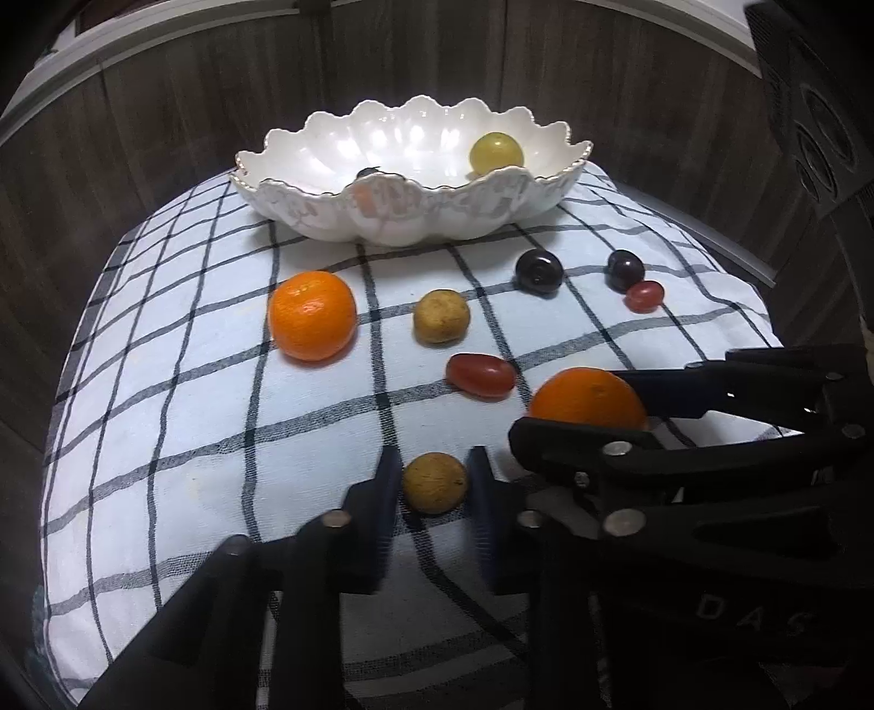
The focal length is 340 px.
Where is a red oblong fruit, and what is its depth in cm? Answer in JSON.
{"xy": [481, 376], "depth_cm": 13.8}
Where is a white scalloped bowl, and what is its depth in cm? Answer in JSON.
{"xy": [415, 189], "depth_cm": 13.9}
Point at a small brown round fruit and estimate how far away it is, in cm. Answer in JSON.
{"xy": [435, 484], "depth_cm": 10.4}
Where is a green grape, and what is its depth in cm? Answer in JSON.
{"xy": [496, 156], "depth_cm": 23.5}
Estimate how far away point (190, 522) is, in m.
0.106
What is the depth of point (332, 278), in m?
0.149
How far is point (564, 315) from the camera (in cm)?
17.5
